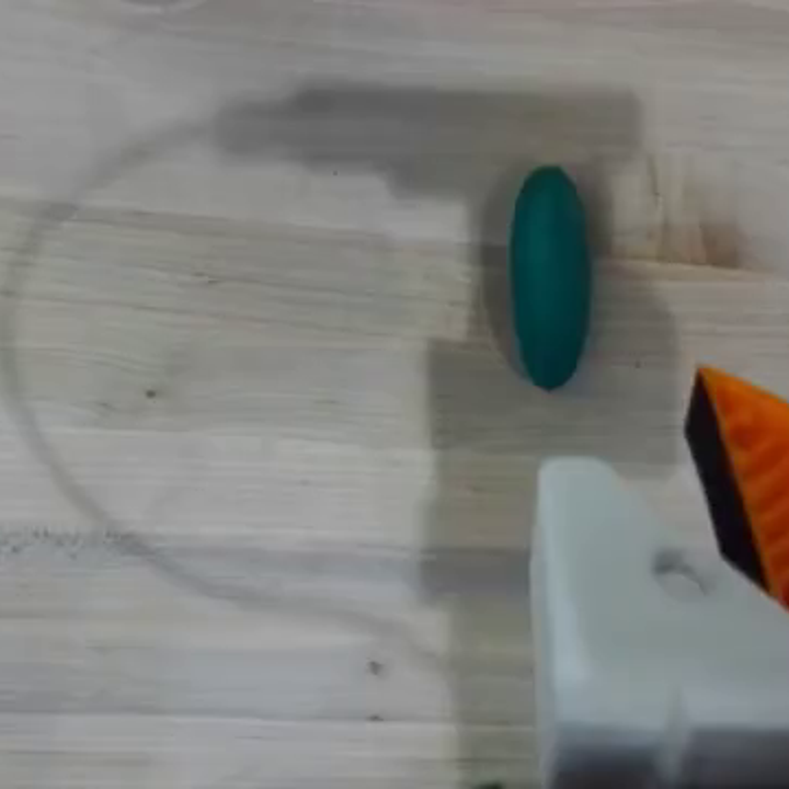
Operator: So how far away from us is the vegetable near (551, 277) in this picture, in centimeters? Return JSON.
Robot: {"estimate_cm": 31.6}
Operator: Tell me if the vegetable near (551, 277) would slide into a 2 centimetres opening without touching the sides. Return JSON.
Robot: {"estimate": false}
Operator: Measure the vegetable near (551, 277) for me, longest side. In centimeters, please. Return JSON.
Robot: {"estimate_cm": 8.9}
